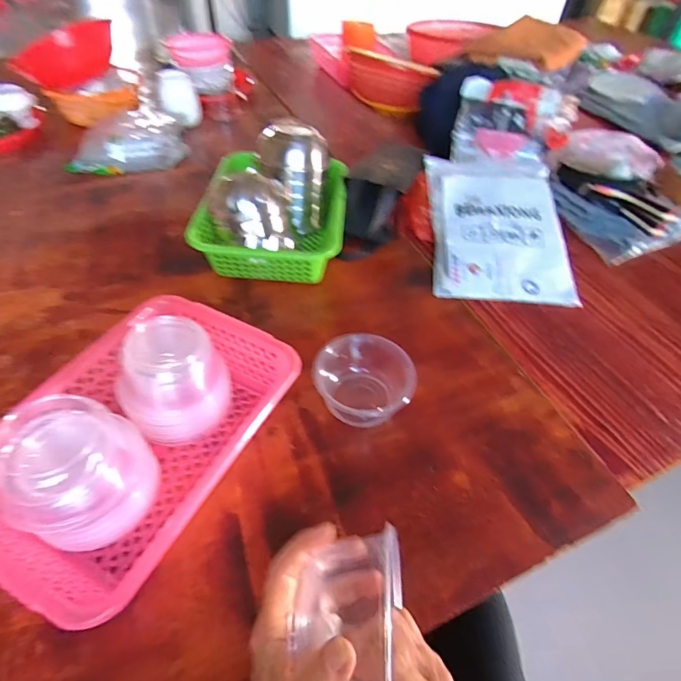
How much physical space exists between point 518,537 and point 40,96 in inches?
52.07

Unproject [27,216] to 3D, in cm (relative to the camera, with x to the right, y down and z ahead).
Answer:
(-56.1, -22.2, 76.2)

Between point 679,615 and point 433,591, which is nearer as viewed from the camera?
point 433,591

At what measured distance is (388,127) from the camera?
1.069m

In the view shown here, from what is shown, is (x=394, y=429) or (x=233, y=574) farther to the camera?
(x=394, y=429)

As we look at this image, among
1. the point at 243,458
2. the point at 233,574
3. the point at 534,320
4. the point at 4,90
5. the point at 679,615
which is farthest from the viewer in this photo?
the point at 679,615

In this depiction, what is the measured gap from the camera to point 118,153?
0.858 meters

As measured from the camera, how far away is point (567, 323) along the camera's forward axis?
2.053 ft

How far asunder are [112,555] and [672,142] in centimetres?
151.2

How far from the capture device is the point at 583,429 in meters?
0.524

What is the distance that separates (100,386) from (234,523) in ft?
0.716

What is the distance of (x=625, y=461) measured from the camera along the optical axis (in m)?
0.502

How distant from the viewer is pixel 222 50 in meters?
1.189

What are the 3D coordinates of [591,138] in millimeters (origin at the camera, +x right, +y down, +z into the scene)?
(631, -510, 1072)

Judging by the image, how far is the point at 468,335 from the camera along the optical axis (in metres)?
0.595

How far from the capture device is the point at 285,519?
435 mm

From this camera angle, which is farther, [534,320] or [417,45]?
[417,45]

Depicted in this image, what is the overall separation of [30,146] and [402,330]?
0.958 meters

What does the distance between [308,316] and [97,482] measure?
0.341m

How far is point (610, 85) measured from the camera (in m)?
1.188

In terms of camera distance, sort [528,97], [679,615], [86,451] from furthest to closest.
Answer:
1. [679,615]
2. [528,97]
3. [86,451]

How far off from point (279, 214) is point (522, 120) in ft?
1.680

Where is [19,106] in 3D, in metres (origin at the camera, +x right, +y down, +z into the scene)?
(-0.742, -0.540, 0.983)
